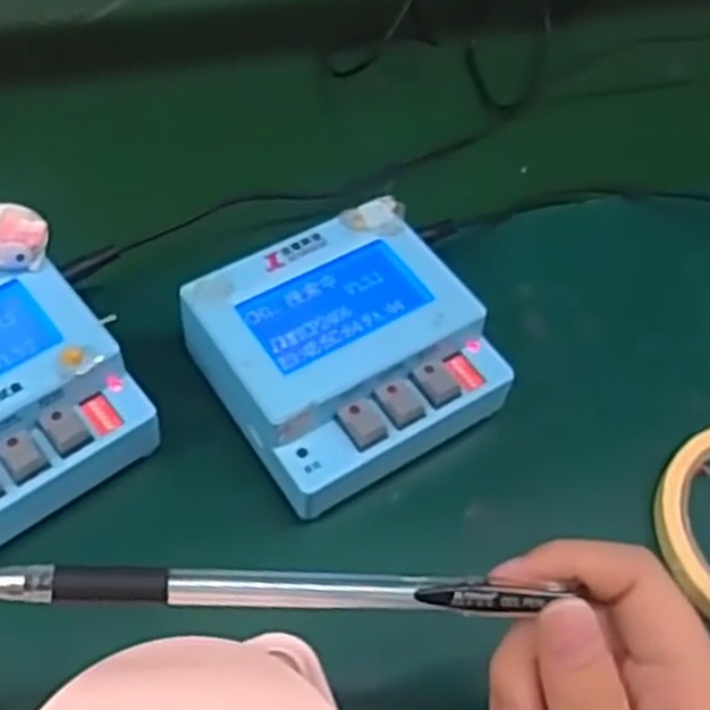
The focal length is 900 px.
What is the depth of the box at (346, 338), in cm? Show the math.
Edge pixels: (236, 426), (470, 289)
Real span ≈ 11.1 cm
Apparent span = √((470 − 236)² + (426 − 289)²) = 271 px
Depth = focal length × real span ÷ apparent span = 900 × 11.1 ÷ 271 = 36.9 cm
